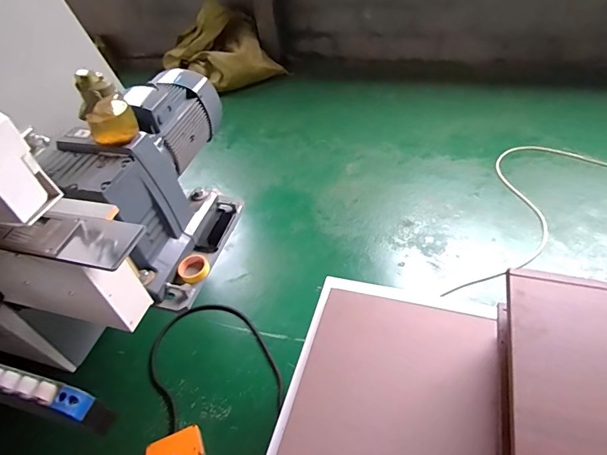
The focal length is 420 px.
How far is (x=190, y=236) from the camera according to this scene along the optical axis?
137.1 cm

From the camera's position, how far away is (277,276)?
2.11 meters

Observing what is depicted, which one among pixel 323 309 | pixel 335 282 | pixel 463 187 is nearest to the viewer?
pixel 323 309

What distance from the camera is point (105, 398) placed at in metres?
1.63

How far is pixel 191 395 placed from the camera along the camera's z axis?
1.70 metres

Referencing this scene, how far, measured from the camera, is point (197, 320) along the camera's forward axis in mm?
1923

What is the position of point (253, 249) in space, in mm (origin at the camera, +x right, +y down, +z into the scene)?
(-270, 120, 2242)

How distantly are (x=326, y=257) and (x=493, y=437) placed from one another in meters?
1.24

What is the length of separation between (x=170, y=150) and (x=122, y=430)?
1.10 meters

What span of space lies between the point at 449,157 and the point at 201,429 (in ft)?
6.85

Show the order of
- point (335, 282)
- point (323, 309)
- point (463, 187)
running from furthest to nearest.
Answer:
1. point (463, 187)
2. point (335, 282)
3. point (323, 309)

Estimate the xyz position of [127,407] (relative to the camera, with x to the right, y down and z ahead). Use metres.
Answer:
(-0.691, 0.704, 1.641)

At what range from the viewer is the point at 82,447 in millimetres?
1575

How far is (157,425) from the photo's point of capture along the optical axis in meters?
1.62

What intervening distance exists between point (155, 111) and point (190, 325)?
3.319 feet

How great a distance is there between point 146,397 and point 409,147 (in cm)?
213.1

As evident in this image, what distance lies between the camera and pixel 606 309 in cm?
91.7

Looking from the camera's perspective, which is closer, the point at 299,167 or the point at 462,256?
the point at 462,256

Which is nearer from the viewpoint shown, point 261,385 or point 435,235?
point 261,385

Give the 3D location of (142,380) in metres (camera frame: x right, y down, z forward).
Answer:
(-0.660, 0.628, 1.717)

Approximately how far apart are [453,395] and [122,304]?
899mm

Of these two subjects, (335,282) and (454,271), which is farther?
(454,271)

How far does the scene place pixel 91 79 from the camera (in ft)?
3.45
